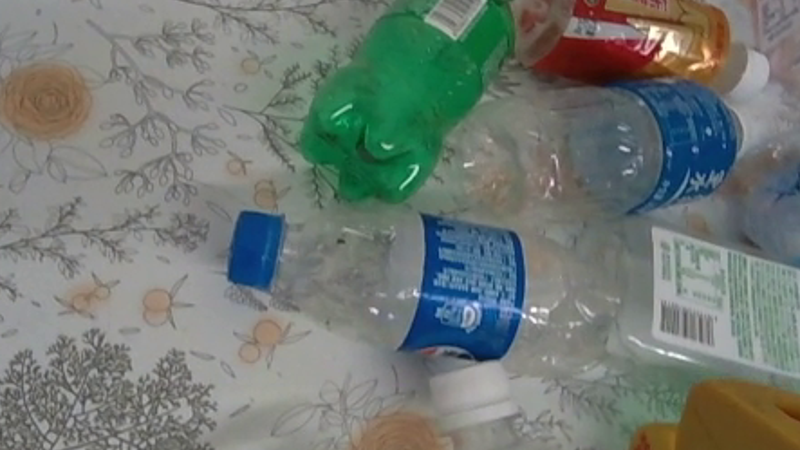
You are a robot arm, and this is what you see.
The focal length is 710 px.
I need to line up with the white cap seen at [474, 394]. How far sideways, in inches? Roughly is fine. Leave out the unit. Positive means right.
+2

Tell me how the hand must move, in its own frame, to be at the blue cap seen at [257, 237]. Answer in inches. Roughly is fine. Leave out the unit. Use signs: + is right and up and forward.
(-1, -3, +7)

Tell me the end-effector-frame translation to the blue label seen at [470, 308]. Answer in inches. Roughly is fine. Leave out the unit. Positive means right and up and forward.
(+2, -4, +6)

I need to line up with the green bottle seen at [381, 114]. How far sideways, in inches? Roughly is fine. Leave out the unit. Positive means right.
+1

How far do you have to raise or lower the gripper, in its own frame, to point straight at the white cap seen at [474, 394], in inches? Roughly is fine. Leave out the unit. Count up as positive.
-5

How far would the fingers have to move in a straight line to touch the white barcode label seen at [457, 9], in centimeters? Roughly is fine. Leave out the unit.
25

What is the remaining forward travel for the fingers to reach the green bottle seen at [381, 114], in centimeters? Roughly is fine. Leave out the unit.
20

